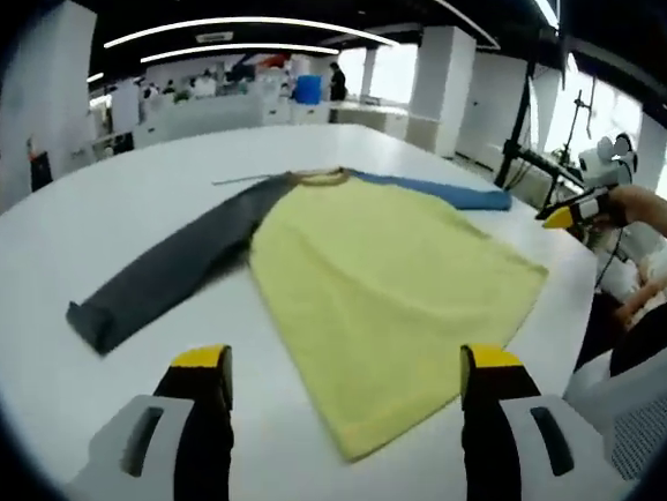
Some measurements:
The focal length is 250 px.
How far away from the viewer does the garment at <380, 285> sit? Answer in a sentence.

It's about 25.0 centimeters away.

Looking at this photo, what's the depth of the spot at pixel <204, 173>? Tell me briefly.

Somewhere near 47.2 centimeters.

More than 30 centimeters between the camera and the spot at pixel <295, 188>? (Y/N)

Y

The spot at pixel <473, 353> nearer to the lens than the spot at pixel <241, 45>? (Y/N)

Y

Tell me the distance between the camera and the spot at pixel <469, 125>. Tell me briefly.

395.9 centimeters or so.

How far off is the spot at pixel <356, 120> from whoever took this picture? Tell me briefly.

About 312.7 centimeters from the camera.

